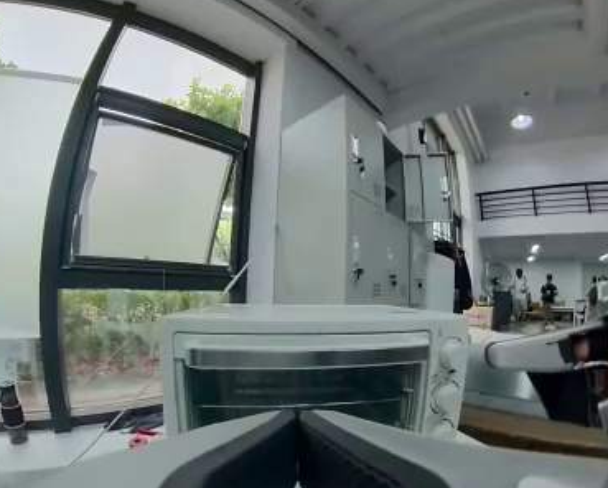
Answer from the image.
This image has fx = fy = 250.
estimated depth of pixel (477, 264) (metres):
5.66
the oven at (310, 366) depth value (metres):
0.24
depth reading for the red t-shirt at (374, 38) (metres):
not visible
